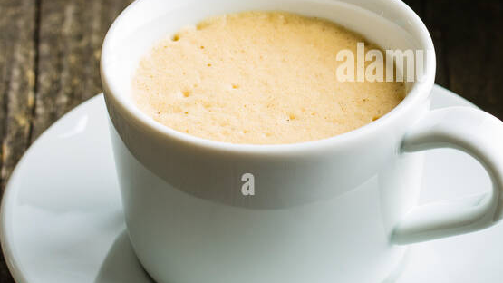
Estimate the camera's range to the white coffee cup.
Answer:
40.5 cm
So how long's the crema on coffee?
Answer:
7.1 cm
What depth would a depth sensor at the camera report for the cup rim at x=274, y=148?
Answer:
39.7 cm
